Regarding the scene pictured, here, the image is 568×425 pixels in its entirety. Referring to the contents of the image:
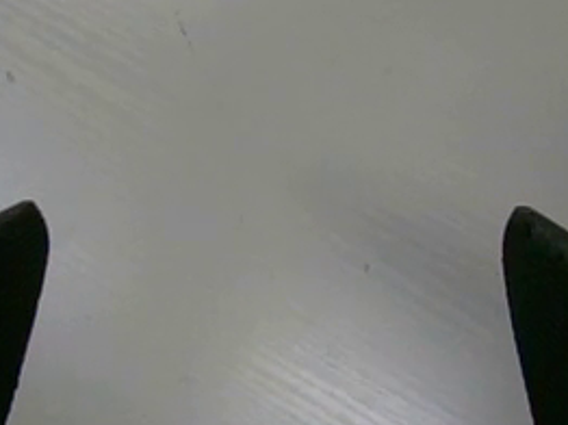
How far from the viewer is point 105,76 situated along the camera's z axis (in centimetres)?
33.0

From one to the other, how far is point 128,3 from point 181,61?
0.098 feet

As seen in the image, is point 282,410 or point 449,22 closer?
point 449,22

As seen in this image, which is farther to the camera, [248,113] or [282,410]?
[282,410]

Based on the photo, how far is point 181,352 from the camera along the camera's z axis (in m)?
0.355

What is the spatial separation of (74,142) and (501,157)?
0.167 m

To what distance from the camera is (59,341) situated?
1.176ft

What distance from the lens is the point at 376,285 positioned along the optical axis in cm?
34.2

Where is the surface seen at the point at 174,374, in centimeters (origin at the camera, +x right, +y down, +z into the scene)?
(-4.4, 6.5, 35.8)

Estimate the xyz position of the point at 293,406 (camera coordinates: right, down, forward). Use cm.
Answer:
(0.4, 7.8, 35.7)

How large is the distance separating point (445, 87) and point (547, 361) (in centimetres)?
21.1

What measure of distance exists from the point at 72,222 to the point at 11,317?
0.214 meters

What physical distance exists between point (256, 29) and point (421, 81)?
0.216ft

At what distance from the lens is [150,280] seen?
34.9cm

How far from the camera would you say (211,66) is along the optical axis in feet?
1.068

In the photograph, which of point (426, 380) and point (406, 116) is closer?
point (406, 116)

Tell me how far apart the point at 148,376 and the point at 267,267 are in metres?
0.068

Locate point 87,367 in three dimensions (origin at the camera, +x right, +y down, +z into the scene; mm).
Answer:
(-80, 63, 360)

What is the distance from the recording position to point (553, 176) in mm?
326

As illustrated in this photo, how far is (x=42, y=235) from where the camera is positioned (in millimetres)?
153

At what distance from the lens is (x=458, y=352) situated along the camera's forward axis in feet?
1.136
